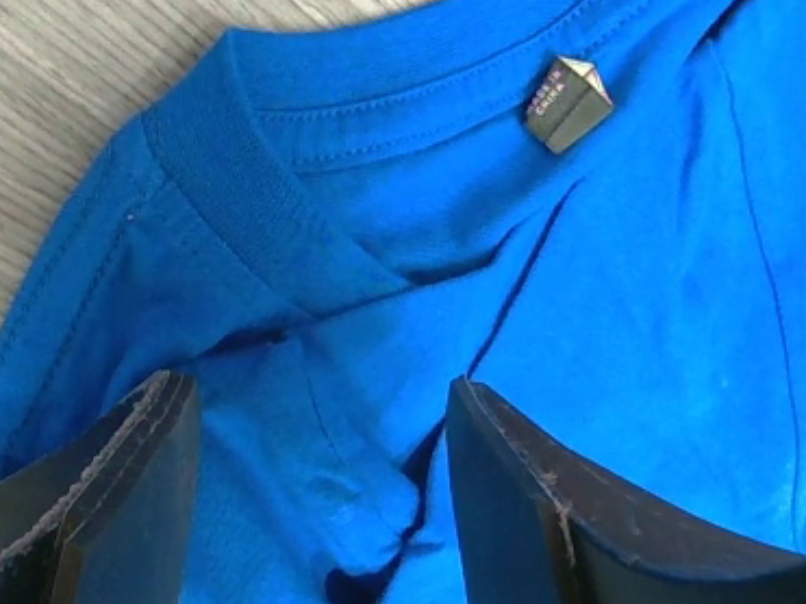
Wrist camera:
Find the distance between the blue cloth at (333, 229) and the camera. (Unit: mm) Format: JSON -> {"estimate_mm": 151}
What side-to-side motion aligns the claw with the blue cloth in mm? Format: JSON Count right as positive. -> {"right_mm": 3}
